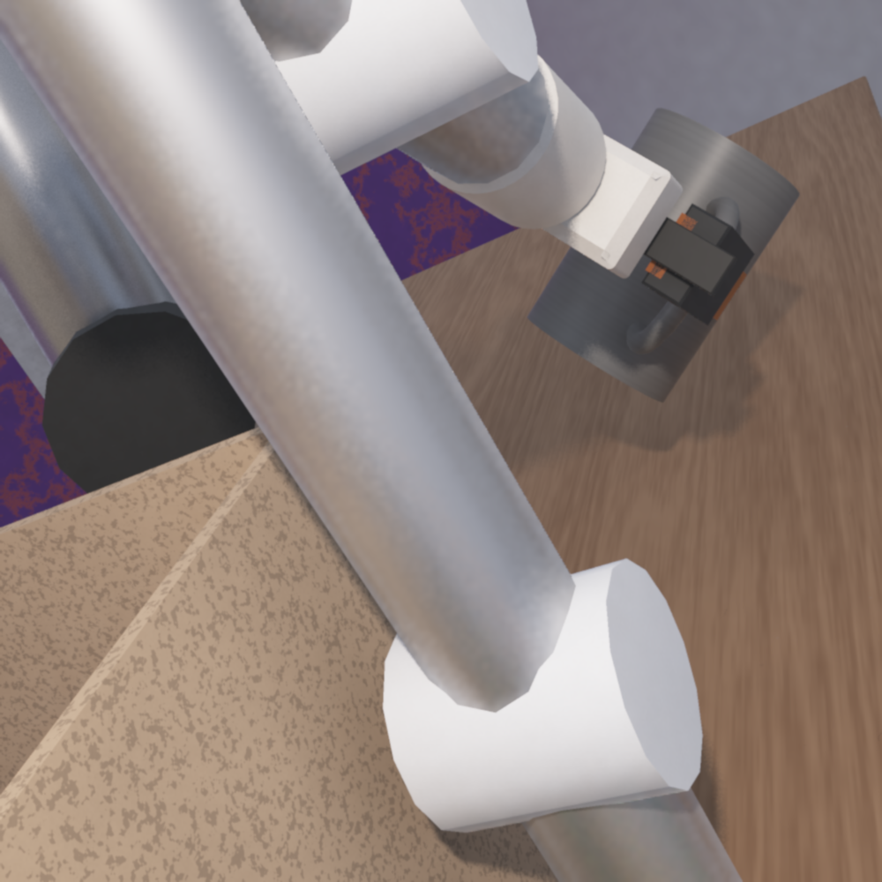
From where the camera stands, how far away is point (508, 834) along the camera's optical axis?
35.3 cm

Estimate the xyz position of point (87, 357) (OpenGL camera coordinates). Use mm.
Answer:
(-174, 41, -576)

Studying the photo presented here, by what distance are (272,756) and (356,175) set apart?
3.868 meters

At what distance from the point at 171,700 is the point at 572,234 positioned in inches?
8.32

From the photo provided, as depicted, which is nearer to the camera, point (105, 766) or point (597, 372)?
point (105, 766)

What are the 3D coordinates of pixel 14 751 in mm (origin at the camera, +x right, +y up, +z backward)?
(-157, -114, -431)

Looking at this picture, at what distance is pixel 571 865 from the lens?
0.287 metres

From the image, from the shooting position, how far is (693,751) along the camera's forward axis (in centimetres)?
28.1

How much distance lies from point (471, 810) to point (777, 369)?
1.636 feet

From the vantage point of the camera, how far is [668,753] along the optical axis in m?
0.265

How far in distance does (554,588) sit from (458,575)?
0.085 ft

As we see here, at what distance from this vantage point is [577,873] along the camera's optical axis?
0.943 ft

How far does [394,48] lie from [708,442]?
18.49 inches

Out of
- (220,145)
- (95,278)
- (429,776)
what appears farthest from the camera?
(95,278)

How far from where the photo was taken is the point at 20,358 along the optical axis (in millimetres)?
3175

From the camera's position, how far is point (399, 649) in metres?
0.288

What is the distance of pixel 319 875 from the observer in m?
0.272

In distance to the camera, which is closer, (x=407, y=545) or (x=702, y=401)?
(x=407, y=545)

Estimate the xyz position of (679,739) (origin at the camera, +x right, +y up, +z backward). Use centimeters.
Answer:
(5.6, -7.0, -27.5)

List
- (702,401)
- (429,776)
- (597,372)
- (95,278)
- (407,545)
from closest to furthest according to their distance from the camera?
(407,545) < (429,776) < (95,278) < (702,401) < (597,372)

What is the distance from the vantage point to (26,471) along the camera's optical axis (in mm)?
3446

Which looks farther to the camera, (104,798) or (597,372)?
(597,372)

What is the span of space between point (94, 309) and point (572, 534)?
286mm
